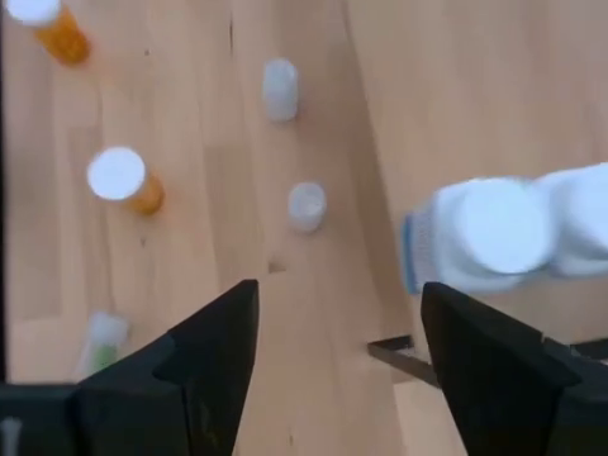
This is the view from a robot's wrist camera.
Q: Along the camera axes (x right, y forward, z up), how far is the white bottle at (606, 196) from the camera in each direction? Give signed values in mm.
A: (121, 165, 13)
